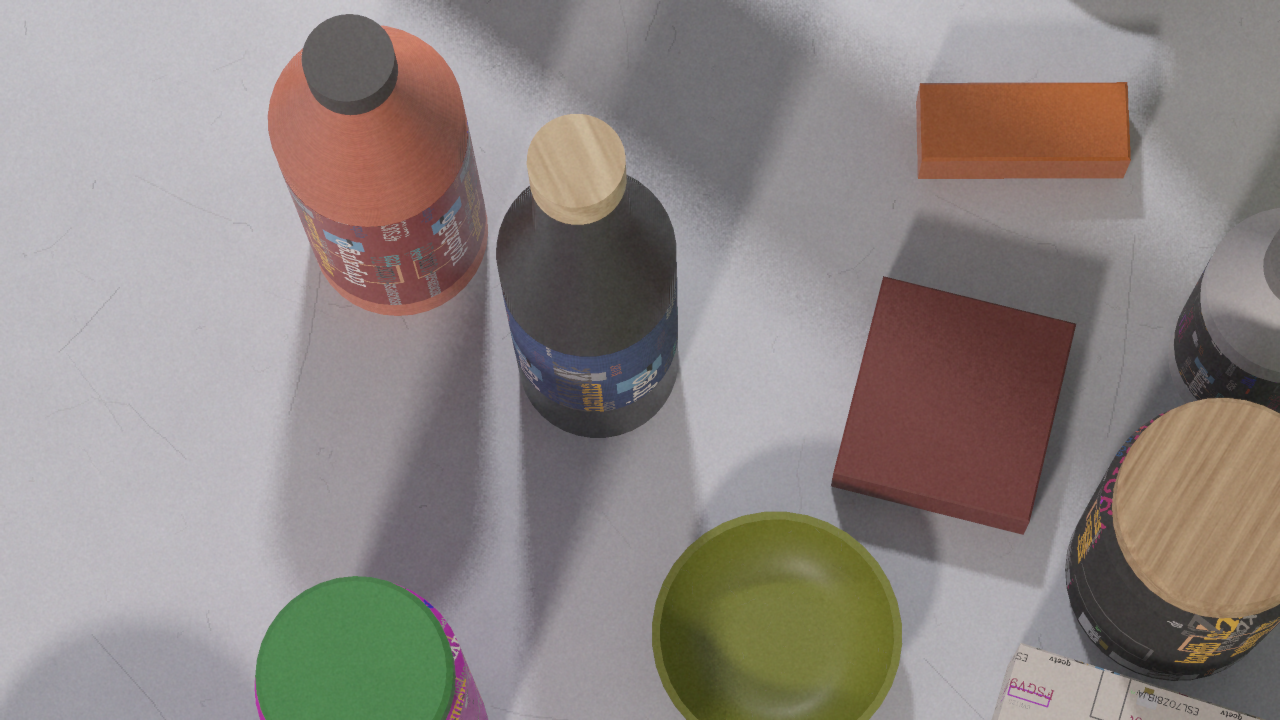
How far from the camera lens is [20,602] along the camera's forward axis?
1.144 meters

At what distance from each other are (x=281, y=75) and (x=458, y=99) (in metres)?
0.061

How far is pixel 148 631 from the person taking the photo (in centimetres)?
114.1

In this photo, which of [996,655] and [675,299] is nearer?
[675,299]

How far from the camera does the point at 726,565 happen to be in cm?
113.3

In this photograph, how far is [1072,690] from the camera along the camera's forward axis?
1080 mm

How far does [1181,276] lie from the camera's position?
3.838ft

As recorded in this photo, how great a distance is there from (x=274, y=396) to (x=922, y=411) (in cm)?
24.1

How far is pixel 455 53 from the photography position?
1.198 metres

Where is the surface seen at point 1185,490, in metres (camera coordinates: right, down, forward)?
(0.179, 0.043, 1.019)

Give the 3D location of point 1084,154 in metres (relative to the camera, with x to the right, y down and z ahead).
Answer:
(0.166, -0.077, 1.159)

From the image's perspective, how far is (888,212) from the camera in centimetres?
117.8

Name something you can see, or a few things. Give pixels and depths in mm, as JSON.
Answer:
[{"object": "bottle", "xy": [380, 165], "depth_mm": 1033}, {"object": "block", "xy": [1023, 130], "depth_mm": 1162}]

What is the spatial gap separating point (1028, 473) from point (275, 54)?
33.1 centimetres

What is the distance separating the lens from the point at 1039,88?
3.825 feet

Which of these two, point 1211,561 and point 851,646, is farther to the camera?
point 851,646

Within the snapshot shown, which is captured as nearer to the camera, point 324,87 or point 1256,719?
point 324,87

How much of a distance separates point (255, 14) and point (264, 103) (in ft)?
0.121
